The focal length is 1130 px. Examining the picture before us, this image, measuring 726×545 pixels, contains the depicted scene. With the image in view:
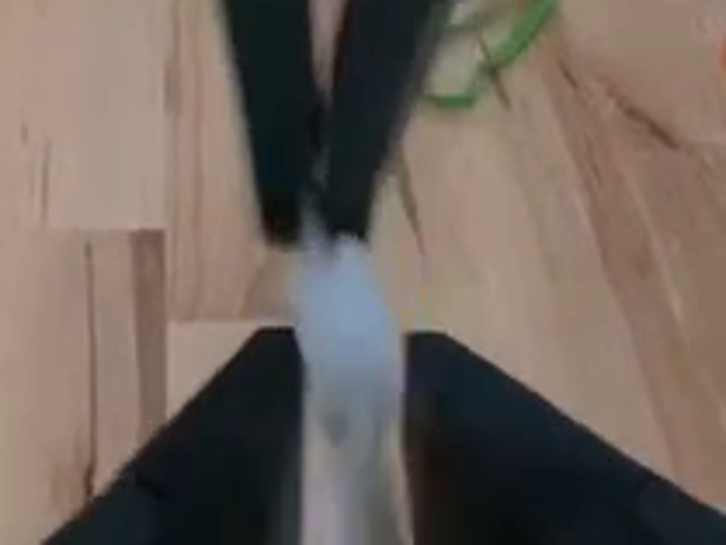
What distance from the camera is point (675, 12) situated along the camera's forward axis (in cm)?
39.3

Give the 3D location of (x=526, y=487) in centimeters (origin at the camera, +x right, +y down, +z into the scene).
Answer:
(1.0, 1.4, 7.4)

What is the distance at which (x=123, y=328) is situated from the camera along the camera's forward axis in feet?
0.942

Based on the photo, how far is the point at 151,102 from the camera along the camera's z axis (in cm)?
33.8

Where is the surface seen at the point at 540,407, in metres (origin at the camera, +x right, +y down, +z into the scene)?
(0.013, 0.010, 0.088)

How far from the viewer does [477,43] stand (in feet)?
1.211

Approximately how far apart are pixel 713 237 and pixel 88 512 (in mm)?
286

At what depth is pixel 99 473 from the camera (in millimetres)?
262

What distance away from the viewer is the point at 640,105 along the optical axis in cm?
36.1

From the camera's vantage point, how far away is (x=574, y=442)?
81mm

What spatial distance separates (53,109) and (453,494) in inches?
10.75

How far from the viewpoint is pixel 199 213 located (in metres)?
0.313

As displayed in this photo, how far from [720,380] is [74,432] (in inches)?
6.42

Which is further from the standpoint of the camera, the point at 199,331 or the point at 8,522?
the point at 199,331

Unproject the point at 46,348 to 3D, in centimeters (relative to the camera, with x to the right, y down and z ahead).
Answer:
(-8.0, 1.9, 28.1)

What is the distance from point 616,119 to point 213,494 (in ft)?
0.995

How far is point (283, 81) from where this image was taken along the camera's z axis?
0.328 feet

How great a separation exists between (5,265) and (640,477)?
0.808 ft

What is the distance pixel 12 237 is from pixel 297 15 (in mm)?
221
